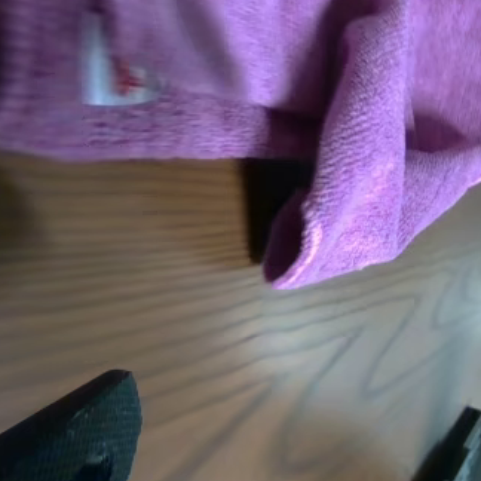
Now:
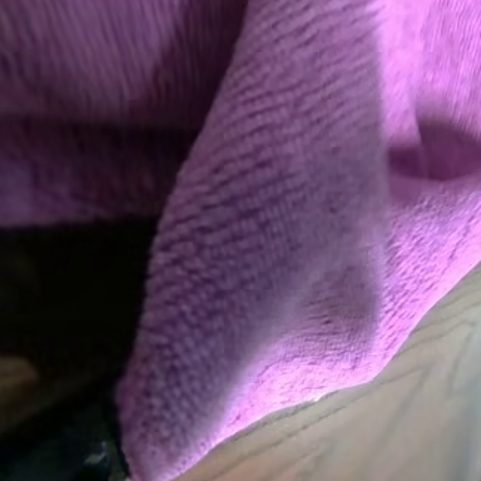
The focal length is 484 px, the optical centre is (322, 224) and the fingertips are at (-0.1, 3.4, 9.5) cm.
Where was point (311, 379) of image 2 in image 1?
[361, 249]
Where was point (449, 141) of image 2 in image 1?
[433, 126]
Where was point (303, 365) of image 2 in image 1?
[359, 238]
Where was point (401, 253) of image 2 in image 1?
[408, 184]
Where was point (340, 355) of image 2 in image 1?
[378, 231]
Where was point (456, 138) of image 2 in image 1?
[439, 124]
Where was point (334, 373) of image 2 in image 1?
[373, 246]
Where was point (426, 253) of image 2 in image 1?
[422, 187]
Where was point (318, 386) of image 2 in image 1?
[364, 255]
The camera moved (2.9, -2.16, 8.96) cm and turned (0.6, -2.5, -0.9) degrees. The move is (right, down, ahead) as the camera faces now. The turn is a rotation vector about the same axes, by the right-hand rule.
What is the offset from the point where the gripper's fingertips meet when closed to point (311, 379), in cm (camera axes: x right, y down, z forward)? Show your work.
Match in image 1: (361, 249)
Lens distortion: small
Without the rotation = (361, 249) rotated by (-0.6, 2.5, 0.9) degrees = (382, 255)
Disparity in y = 255 - 379 = -124 px
Pixels from centre = 255 - 224 = 31 px
Depth = (focal length * move down - pixels from centre * move ahead) / disparity = (484 * (-2.16) - 31 * 8.96) / (-124) = (-1045.44 - 277.76) / (-124) = -1323.2 / (-124) = 10.7 cm
Right of the camera = (x - centre x) * depth / focal length = (311 - 322) * 10.7 / 484 = -0.2 cm
Down from the camera = (y - centre y) * depth / focal length = (379 - 224) * 10.7 / 484 = 3.4 cm
Offset = (right, down, depth) - fingertips = (-0.2, 3.4, 10.7) - (-0.1, 3.4, 9.5) = (-0.1, 0.0, 1.2) cm
Is that point where the fingertips would close? maybe
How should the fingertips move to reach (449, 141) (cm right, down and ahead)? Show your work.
Match in image 1: (433, 126)
Lens distortion: small
Without the rotation = (433, 126) rotated by (-0.6, 2.5, 0.9) degrees = (457, 132)
Disparity in y = 132 - 141 = -9 px, too small to triangulate
Estimated depth: about 20.2 cm
Right of the camera = (x - centre x) * depth / focal length = (449 - 322) * 20.2 / 484 = 5.3 cm
Down from the camera = (y - centre y) * depth / focal length = (141 - 224) * 20.2 / 484 = -3.5 cm
Offset = (right, down, depth) - fingertips = (5.3, -3.5, 20.2) - (-0.1, 3.4, 9.5) = (5.4, -6.9, 10.7) cm
Is that point where the fingertips would close? no
